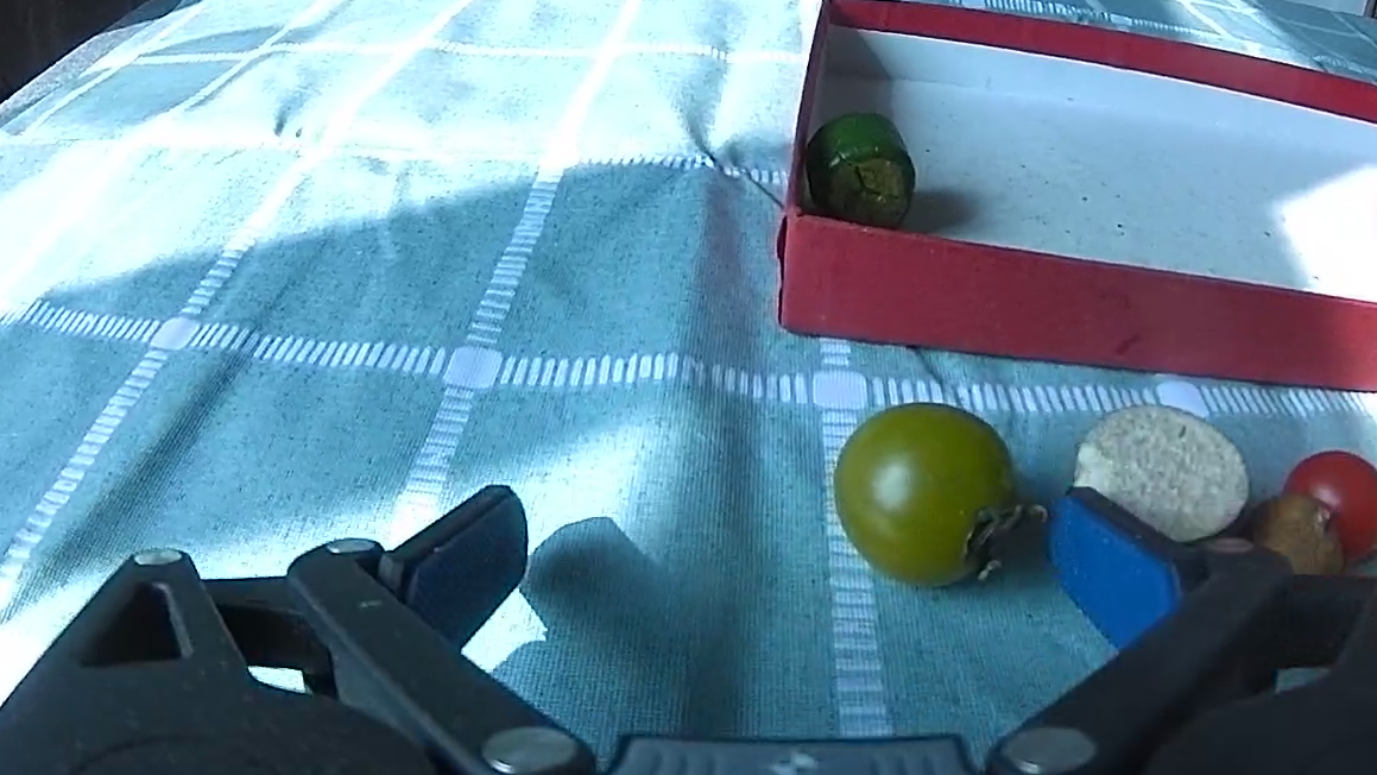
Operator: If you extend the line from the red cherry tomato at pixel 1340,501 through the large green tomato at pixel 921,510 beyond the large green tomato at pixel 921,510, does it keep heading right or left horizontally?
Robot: Left.
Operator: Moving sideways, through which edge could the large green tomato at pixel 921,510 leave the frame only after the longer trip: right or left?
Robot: Left.
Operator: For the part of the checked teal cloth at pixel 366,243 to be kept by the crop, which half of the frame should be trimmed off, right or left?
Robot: Right.
